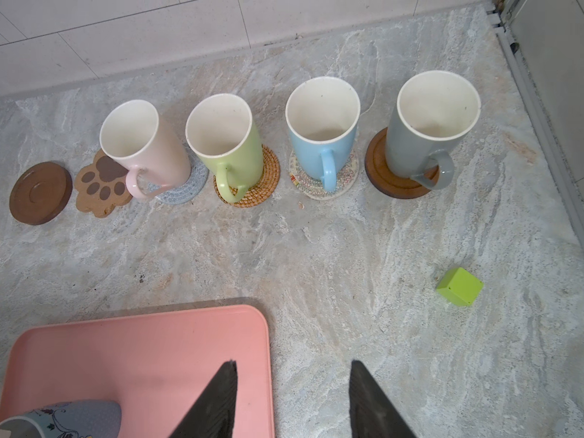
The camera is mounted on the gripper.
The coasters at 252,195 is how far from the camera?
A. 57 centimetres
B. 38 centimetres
B. 38 centimetres
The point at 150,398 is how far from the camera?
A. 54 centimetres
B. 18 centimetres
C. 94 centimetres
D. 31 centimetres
D. 31 centimetres
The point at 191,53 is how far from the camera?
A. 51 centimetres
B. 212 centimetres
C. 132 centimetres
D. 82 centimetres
A. 51 centimetres
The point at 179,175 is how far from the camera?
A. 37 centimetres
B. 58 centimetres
A. 37 centimetres
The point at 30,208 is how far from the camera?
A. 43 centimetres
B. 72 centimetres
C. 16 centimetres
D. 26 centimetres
A. 43 centimetres
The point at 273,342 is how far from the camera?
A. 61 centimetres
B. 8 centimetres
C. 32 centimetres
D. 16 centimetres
C. 32 centimetres
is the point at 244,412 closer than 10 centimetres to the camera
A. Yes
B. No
B. No
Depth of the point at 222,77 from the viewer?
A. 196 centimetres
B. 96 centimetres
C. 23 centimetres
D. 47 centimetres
D. 47 centimetres
